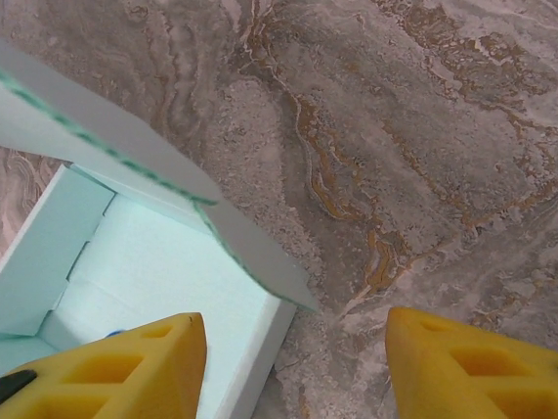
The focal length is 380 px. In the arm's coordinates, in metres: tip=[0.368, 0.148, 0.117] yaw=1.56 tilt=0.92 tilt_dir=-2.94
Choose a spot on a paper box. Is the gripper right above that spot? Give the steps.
Paper box: pixel (132, 242)
Going straight down, the gripper lands at: (352, 345)
Error right in the image ≈ -0.131 m
Error up in the image ≈ 0.063 m
Image right, in the arm's axes = (cos(yaw), sin(yaw)) = (cos(1.56), sin(1.56)) = (0.011, 1.000)
Image up, in the arm's axes = (-sin(yaw), cos(yaw)) = (-1.000, 0.011)
Move = error right × image right + error up × image up = -0.131 × (0.011, 1.000) + 0.063 × (-1.000, 0.011) = (-0.064, -0.130) m
Goal = tip + move = (0.368, 0.148) + (-0.064, -0.130) = (0.304, 0.018) m
Length of the move = √((-0.064)² + (-0.130)²) = 0.145 m
Lined up (within 0.02 m)? 0.145 ≥ 0.02, so no
